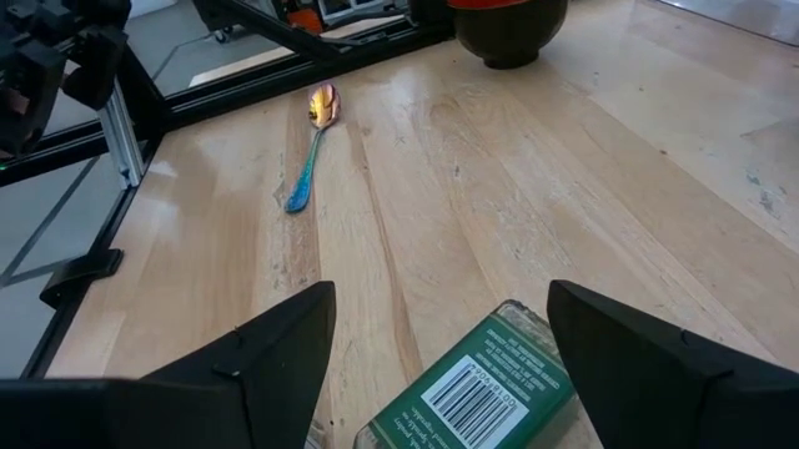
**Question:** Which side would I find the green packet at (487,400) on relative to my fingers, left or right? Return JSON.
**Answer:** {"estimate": "right"}

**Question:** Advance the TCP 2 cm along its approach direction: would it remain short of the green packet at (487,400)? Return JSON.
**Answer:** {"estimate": false}

